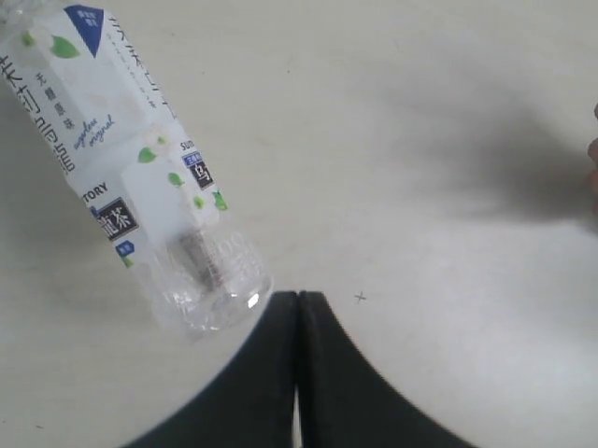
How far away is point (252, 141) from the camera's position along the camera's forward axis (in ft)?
1.028

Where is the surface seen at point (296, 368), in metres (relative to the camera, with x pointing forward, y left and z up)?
(0.101, 0.000, -0.036)

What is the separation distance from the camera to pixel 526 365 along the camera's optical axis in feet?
1.319

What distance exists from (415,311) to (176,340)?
0.599 feet

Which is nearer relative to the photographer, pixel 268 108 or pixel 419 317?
pixel 268 108

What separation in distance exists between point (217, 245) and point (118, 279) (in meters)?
0.078

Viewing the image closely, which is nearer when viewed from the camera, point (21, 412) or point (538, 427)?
point (21, 412)

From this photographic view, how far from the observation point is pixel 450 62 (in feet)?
1.293

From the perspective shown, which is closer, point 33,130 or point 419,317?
point 33,130

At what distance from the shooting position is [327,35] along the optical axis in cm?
34.5

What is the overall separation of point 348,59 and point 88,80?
0.199 metres

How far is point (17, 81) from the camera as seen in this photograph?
0.217m

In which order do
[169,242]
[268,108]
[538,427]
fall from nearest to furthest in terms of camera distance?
[169,242]
[268,108]
[538,427]

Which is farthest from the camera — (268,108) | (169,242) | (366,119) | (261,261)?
(366,119)

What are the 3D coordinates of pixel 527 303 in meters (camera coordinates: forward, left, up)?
(0.409, -0.203, -0.089)

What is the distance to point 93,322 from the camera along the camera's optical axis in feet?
0.867

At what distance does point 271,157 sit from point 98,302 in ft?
0.463

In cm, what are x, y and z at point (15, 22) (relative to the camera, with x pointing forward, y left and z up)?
(21.5, 13.0, 8.3)

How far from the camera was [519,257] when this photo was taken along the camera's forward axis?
1.345ft

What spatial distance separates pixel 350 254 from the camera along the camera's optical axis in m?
0.339

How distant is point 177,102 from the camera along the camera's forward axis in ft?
0.964

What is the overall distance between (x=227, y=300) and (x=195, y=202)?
5.2 cm

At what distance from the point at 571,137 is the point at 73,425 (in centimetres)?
47.3
